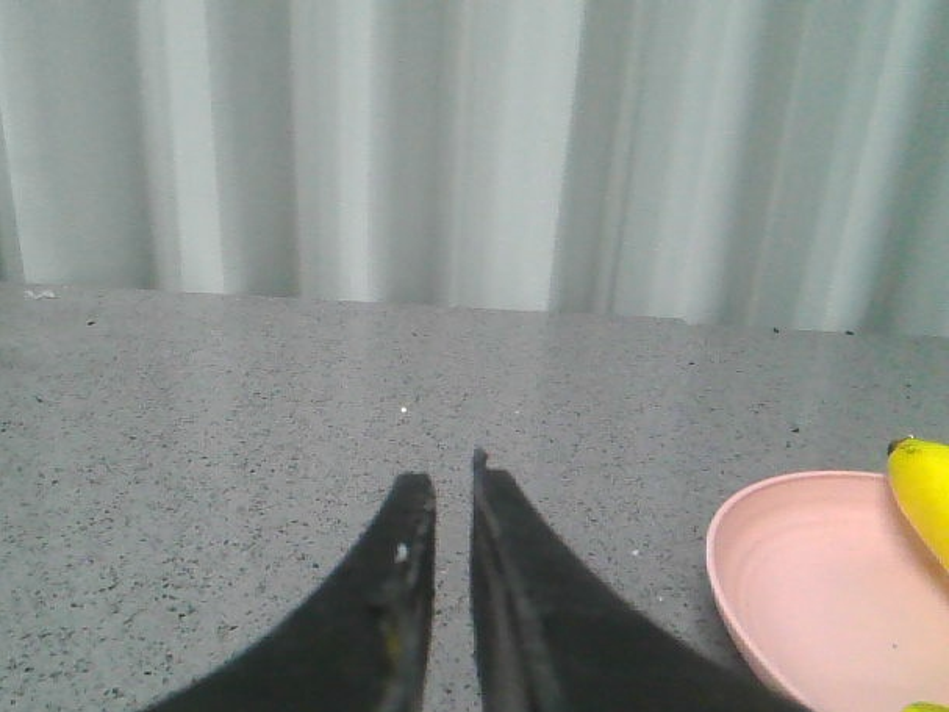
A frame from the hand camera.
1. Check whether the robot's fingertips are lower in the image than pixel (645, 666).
No.
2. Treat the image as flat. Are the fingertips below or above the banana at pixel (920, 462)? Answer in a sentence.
In the image, the fingertips are below the banana at pixel (920, 462).
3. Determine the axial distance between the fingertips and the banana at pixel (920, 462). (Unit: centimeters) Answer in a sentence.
Counting only the direction the gripper points, the banana at pixel (920, 462) is ahead of the jaw tips by 21.7 cm.
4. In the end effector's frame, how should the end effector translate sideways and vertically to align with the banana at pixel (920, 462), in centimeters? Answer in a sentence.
In the gripper's own frame, pointing the fingers straight at the banana at pixel (920, 462) calls for a shift of 22.0 cm right and 10.5 cm down.
